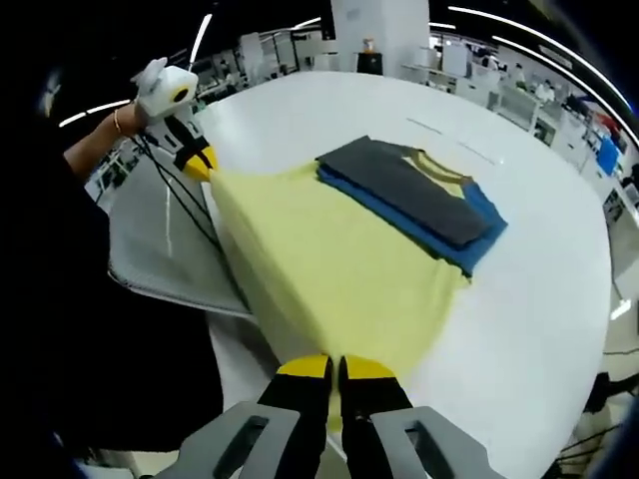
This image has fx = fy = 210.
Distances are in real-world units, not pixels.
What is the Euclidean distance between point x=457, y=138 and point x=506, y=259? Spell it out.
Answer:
thirty-eight centimetres
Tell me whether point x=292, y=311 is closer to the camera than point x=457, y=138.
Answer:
yes
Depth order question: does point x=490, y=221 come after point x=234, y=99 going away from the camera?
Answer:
no
